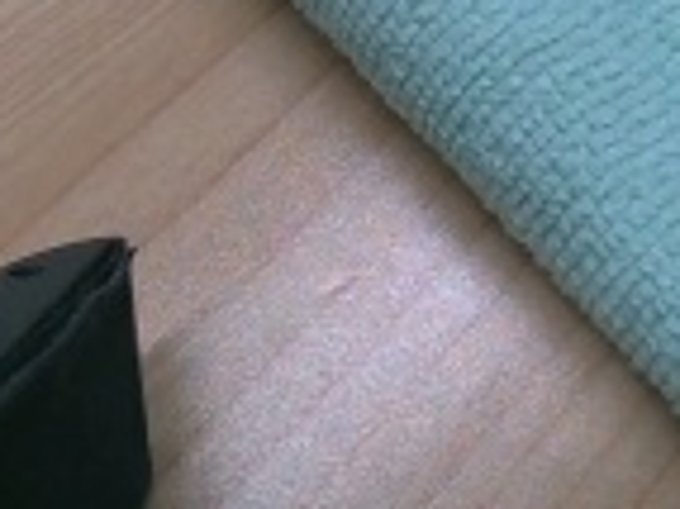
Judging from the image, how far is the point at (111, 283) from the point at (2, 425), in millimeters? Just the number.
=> 19
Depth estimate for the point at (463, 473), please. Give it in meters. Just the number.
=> 0.101
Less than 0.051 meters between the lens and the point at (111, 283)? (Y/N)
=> N
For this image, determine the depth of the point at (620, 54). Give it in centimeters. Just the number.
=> 10.4
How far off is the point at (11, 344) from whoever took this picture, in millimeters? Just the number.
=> 75
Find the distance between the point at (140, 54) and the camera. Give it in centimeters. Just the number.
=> 12.5
